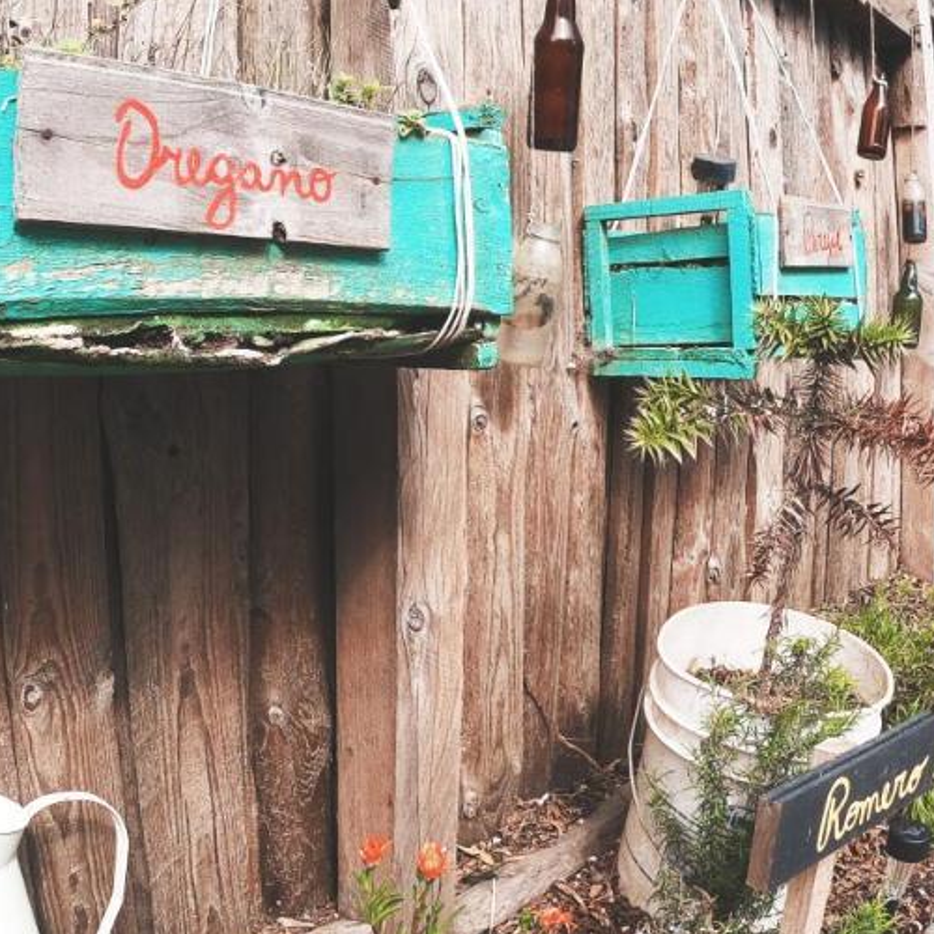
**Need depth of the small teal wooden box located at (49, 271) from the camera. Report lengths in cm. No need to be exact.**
82 centimetres

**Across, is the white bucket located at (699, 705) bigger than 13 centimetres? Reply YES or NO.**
YES

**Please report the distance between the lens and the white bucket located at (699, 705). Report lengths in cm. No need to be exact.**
149 centimetres

